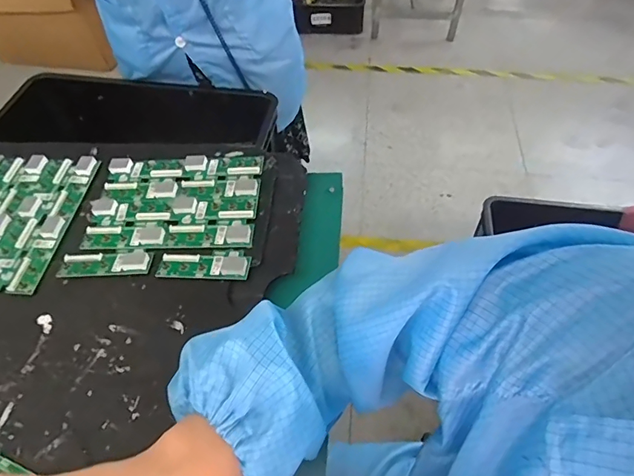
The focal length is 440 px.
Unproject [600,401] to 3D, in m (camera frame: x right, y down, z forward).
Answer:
(0.125, 0.072, 0.194)

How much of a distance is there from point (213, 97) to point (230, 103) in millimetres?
40

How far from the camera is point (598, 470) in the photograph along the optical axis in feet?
0.60

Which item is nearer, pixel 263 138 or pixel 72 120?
pixel 263 138

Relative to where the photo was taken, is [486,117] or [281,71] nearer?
[281,71]

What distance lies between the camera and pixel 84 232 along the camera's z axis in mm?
520

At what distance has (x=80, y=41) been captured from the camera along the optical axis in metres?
1.87

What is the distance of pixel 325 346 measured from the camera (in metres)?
0.32

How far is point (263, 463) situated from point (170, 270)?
27.9 cm

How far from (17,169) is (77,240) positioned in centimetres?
16.2

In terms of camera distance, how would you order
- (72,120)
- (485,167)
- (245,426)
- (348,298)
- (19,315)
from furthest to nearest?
(485,167), (72,120), (19,315), (348,298), (245,426)

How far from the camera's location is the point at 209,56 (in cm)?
91.2

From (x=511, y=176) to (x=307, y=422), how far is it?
1572 millimetres

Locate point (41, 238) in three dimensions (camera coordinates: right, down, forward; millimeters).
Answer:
(-320, 0, 513)

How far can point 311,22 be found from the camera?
2.03 metres

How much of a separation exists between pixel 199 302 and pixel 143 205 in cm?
15.9

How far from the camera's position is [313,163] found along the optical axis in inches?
66.47

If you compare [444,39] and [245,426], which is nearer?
[245,426]

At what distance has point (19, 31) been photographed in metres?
1.87

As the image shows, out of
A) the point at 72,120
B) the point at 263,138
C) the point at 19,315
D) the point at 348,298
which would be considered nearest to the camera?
the point at 348,298

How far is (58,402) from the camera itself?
40.8cm

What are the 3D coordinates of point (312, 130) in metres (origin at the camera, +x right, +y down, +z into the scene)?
(-0.019, -0.460, 1.893)

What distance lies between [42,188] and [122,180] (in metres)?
0.10
